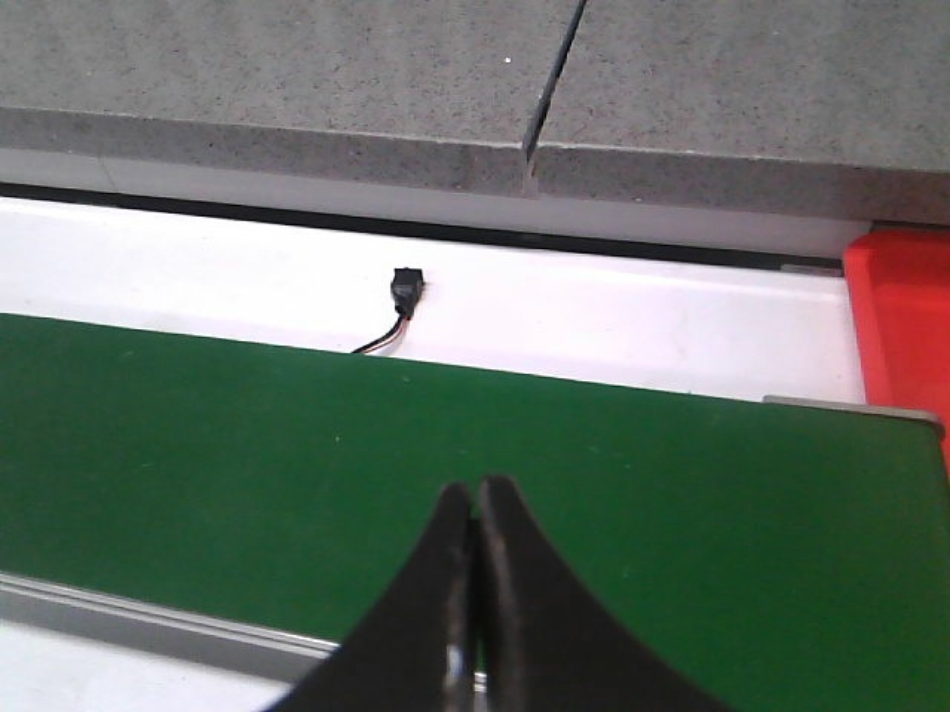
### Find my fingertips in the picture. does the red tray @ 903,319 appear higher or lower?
Higher.

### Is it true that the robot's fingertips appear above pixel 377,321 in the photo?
No.

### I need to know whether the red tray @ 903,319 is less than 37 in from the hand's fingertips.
Yes.

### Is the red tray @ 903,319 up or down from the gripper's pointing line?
Down.

